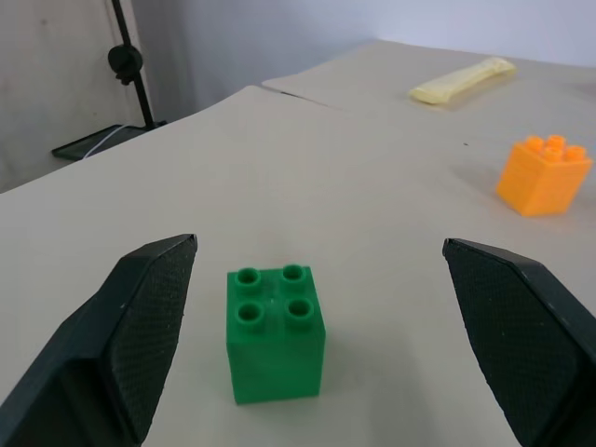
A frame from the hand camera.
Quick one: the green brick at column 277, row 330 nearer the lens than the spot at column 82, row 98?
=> Yes
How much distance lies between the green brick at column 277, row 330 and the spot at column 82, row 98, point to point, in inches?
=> Roughly 36.7 inches.
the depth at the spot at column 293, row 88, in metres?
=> Maybe 0.458 metres.
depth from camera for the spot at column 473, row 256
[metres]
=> It's 0.089 metres away.
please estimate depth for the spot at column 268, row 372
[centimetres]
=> It's about 12.2 centimetres away.
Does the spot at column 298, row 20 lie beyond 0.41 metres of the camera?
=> Yes
